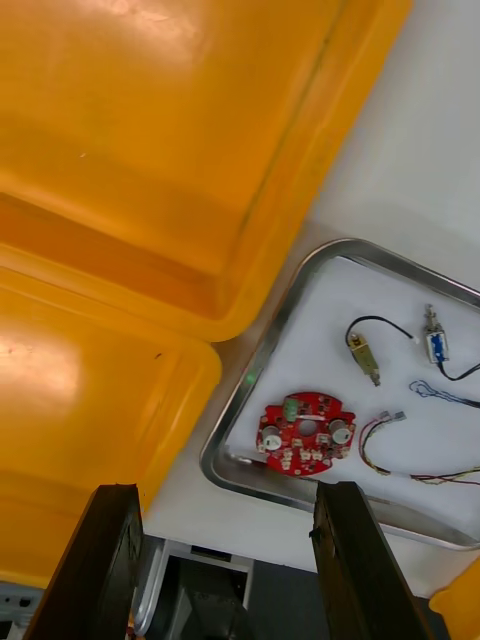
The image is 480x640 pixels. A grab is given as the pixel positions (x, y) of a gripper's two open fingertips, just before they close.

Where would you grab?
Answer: [[247, 442], [304, 423]]

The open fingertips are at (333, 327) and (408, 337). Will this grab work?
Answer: No

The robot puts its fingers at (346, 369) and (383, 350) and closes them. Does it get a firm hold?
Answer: Yes

